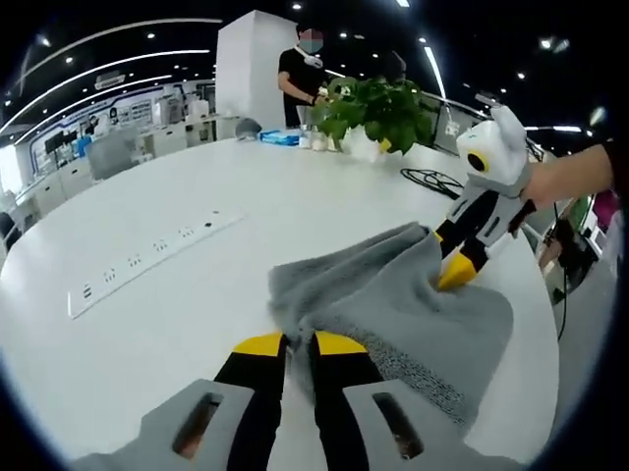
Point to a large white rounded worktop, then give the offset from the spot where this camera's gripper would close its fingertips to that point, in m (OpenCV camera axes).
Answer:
[178,196], offset (-0.243, -0.132, 0.215)

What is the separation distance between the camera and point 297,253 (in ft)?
0.775

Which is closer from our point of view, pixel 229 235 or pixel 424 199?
pixel 229 235

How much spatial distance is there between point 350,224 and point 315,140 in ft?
1.507

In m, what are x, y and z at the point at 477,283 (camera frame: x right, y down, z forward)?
(0.233, 0.060, 0.208)

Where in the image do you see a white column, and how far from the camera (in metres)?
[250, 65], 2.081 metres

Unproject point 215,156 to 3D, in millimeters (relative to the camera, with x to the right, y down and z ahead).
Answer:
(-282, -257, 568)

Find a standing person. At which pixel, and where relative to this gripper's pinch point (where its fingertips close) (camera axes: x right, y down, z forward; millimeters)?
[304,75], offset (-14, -1213, 1013)

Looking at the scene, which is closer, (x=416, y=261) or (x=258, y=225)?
(x=416, y=261)

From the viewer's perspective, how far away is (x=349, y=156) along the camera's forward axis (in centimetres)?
63.9

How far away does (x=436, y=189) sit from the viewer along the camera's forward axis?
0.477 meters

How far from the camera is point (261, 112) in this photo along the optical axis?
2.548m

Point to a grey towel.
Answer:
[413,305]

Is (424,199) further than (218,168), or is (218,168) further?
(218,168)

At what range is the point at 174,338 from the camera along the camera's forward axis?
13.5 centimetres

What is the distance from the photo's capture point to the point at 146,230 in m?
0.250

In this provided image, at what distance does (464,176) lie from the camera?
749 millimetres

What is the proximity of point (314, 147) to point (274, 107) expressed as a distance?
8.574 ft

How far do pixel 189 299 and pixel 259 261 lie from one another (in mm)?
87

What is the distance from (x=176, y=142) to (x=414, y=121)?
95.12 inches

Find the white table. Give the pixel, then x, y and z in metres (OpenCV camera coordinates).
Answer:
[147, 324], at (-0.146, 0.078, 0.138)

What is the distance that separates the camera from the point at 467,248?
0.161 m

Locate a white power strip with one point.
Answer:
[147,258]
